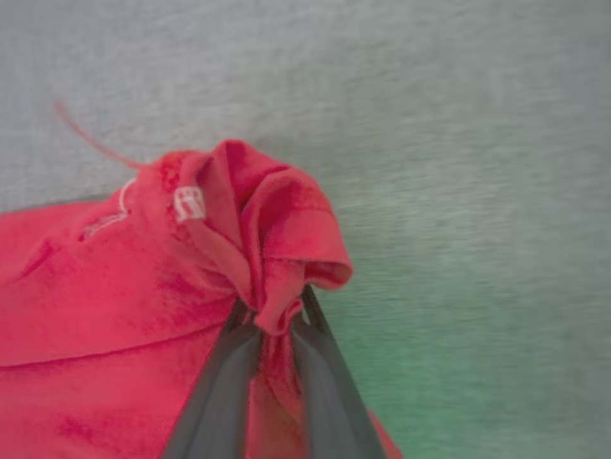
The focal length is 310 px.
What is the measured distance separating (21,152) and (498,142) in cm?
21.7

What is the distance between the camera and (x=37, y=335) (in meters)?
0.127

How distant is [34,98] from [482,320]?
23.2cm

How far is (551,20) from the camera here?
133mm

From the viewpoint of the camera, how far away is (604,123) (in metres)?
0.124

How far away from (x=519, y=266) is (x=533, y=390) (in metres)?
0.044

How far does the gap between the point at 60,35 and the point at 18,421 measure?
0.644ft

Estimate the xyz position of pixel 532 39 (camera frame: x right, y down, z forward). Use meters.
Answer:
(0.087, -0.073, 0.132)

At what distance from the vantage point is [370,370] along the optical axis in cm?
11.7

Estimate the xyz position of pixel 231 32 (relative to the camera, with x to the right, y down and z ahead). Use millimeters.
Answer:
(-34, -89, 145)

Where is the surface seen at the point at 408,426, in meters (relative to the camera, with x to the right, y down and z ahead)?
(0.038, 0.073, 0.114)

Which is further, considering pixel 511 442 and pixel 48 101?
pixel 48 101

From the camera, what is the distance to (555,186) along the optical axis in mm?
122

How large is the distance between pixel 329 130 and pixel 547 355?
115mm

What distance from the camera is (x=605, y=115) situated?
0.125 m

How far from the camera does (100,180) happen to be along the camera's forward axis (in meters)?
0.138

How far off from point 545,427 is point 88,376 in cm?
18.0

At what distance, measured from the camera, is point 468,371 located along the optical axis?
0.376ft

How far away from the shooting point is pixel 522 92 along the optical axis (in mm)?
128
